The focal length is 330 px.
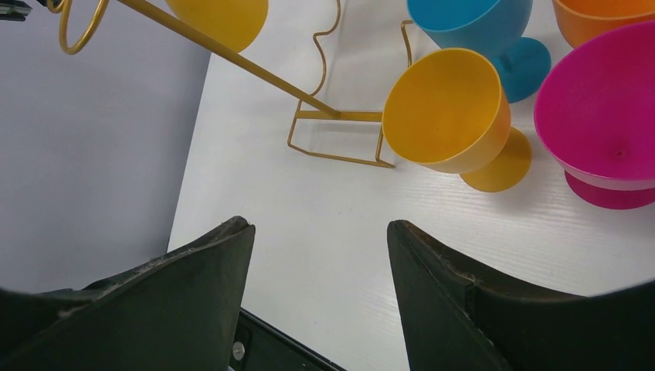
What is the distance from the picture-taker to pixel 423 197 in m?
0.40

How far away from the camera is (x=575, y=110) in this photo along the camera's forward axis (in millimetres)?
214

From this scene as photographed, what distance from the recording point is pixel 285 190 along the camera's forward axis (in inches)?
21.55

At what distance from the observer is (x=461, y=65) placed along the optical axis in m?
0.24

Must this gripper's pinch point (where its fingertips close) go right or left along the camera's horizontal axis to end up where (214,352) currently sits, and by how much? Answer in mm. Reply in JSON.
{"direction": "left", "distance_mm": 32}

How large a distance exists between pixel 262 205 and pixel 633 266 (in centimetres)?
47.5

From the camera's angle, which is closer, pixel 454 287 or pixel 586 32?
pixel 454 287

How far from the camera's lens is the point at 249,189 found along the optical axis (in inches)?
23.76

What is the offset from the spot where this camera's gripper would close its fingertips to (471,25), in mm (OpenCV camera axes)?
(104, -127, 79)

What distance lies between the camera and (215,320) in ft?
0.34

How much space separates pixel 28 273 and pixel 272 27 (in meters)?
0.65

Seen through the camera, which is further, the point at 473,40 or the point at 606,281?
the point at 606,281

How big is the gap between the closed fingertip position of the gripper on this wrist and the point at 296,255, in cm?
37.2

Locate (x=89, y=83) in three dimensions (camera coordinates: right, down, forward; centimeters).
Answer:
(-46.0, -19.5, 64.3)

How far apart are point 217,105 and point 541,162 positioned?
0.61 metres

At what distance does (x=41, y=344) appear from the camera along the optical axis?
0.04 m

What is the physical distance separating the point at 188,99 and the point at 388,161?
580mm

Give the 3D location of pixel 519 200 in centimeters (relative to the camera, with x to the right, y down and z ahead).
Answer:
(19.7, 1.7, 33.4)

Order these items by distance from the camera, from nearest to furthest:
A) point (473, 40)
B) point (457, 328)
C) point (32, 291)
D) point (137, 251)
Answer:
point (457, 328), point (473, 40), point (32, 291), point (137, 251)

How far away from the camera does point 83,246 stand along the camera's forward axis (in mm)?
674

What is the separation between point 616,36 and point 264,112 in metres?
0.52

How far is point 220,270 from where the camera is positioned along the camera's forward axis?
10.7 cm

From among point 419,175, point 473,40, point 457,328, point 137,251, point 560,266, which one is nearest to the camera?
point 457,328

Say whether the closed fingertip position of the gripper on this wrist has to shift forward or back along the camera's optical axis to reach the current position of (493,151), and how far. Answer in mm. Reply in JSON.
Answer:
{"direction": "forward", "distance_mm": 89}

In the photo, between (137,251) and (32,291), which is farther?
(137,251)

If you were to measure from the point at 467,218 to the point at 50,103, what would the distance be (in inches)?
28.51

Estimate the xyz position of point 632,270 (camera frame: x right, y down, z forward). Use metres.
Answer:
(0.256, 0.072, 0.274)
